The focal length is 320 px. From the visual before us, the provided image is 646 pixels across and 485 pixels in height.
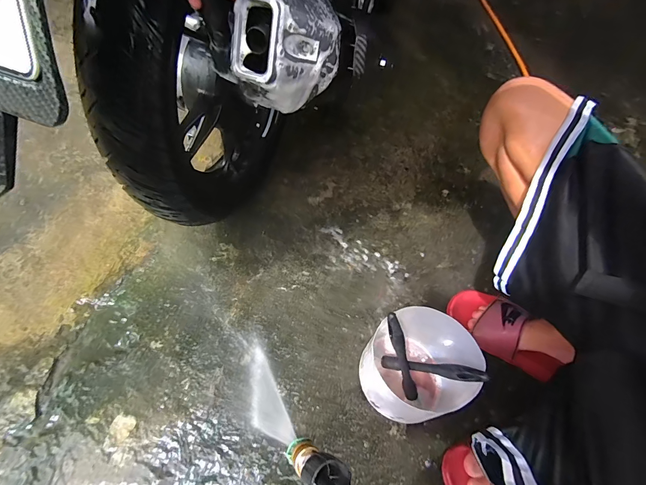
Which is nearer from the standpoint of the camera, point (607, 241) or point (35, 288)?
point (607, 241)

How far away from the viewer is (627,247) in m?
0.37

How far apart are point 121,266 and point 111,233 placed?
91mm

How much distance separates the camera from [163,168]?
401 millimetres

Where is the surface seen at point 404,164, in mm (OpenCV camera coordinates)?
(220, -212, 872)

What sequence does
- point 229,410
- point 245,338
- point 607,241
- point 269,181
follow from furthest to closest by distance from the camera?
point 269,181 > point 245,338 > point 229,410 > point 607,241

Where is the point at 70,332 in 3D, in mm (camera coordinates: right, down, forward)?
(-459, 163, 584)

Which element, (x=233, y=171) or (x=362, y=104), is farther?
(x=362, y=104)

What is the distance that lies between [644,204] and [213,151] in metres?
0.84

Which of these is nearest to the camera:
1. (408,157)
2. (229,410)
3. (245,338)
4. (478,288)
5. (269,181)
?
(229,410)

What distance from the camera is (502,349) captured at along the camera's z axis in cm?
60.5

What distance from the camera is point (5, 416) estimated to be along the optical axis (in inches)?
20.10

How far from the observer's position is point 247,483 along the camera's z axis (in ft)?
1.58

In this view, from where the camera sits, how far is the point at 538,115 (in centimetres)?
47.3

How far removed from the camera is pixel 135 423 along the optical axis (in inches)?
20.05

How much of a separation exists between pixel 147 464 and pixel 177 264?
344 mm

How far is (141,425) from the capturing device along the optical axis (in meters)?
0.51

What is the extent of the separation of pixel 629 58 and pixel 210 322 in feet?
6.04

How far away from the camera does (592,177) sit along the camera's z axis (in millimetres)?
416

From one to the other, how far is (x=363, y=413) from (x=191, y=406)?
284mm

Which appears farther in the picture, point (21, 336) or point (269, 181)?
point (269, 181)

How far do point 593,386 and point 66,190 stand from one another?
99.8cm

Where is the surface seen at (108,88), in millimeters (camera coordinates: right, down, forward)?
(-226, -161, 339)
